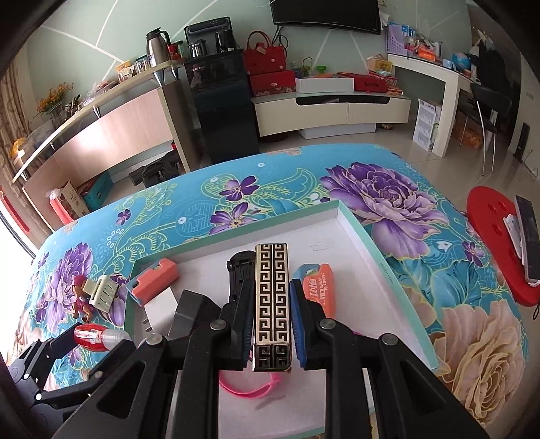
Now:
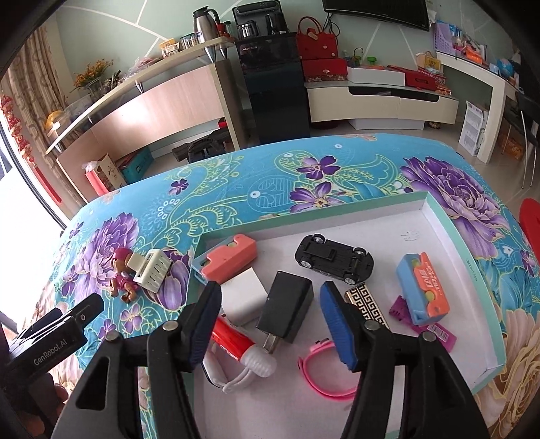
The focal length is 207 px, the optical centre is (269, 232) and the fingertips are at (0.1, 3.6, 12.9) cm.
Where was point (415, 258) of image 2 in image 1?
[312, 269]
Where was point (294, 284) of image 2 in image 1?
[195, 300]
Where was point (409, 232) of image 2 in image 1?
[320, 242]
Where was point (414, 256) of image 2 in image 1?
[312, 266]
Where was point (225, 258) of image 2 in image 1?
[150, 280]
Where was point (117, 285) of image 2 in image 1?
[77, 308]
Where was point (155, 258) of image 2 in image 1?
[103, 283]
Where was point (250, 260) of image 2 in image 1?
[172, 280]
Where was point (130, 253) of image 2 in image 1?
[85, 279]
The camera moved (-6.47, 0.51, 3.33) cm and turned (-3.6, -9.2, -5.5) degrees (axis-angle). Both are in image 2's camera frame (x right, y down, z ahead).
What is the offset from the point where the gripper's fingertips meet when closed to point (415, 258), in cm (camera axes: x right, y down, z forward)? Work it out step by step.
In image 1: (312, 269)
Lens distortion: too large to triangulate
Estimated depth ≈ 16.0 cm
Right of the camera ≈ 13.9 cm
Down from the camera ≈ 2.5 cm
Offset = (right, down, depth) - fingertips = (13.9, 2.5, 16.0) - (0.1, 3.6, 12.9) = (13.8, -1.1, 3.1) cm
Between the fingers? no
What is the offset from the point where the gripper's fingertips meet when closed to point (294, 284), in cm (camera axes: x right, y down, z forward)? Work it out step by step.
In image 1: (195, 300)
Lens distortion: too large to triangulate
Estimated depth ≈ 15.7 cm
Right of the camera ≈ 2.0 cm
Down from the camera ≈ 4.1 cm
Offset = (right, down, depth) - fingertips = (2.0, 4.1, 15.7) - (0.1, 3.6, 12.9) = (1.9, 0.5, 2.8) cm
Between the fingers? no
